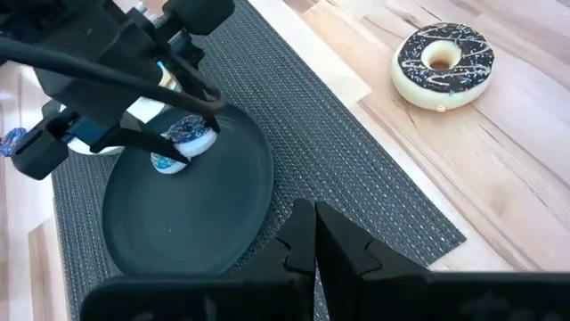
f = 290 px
Query: the spot at pixel [313, 22] vs the spot at pixel [486, 125], which is further away
Result: spot at pixel [313, 22]
Query: Please report the distance between the lens and the spot at pixel [359, 249]. [millimeters]
Result: 69
Query: quick q: the spot at pixel [145, 78] farther from cam than the spot at pixel [371, 242]?
Result: yes
Query: Determine the distance from the spot at pixel [486, 125] to the spot at pixel [371, 242]. [millimeters]
Result: 233
